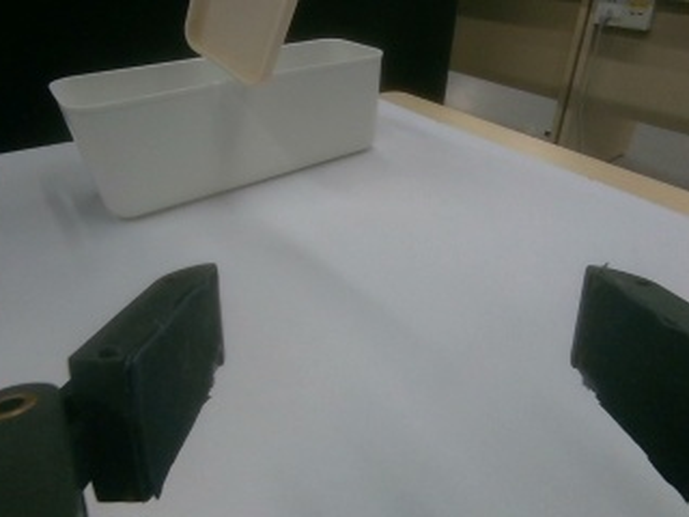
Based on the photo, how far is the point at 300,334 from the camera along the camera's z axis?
268 mm

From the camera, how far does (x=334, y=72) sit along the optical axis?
0.41 metres

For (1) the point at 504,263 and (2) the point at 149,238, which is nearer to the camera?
(1) the point at 504,263

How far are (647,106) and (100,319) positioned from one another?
1600 mm

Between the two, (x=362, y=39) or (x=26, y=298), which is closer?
(x=26, y=298)

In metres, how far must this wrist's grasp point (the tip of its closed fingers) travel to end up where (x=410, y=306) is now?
0.18

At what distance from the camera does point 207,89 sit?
0.35 meters

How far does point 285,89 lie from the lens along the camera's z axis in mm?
389

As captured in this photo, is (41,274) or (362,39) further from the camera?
(362,39)

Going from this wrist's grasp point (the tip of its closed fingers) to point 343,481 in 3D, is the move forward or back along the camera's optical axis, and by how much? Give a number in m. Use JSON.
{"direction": "forward", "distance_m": 0.084}

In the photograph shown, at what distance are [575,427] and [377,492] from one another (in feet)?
0.32

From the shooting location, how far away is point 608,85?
4.789ft

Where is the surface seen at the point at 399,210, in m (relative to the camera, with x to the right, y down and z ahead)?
(0.045, -0.040, 0.382)

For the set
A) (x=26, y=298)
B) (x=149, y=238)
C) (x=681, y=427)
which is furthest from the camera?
(x=149, y=238)

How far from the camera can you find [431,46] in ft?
4.27

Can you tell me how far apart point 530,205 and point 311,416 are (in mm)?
260

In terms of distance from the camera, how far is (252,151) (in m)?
0.40

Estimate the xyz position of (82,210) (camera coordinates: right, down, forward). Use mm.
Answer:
(-216, -40, 390)

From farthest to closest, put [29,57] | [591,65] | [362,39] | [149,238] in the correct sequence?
1. [591,65]
2. [362,39]
3. [29,57]
4. [149,238]

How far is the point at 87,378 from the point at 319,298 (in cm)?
23.1

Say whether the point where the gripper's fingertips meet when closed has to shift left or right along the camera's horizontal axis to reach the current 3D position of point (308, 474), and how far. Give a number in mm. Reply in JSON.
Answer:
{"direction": "left", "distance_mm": 26}

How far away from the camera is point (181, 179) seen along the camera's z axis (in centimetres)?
37.7

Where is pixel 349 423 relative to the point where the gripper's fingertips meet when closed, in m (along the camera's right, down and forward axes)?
(-0.009, 0.071, 0.107)

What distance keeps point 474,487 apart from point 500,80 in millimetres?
1906

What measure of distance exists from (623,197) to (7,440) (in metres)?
0.44

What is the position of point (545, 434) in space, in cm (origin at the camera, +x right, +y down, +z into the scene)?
(9.2, 8.0, 21.1)

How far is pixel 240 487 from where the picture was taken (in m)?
0.20
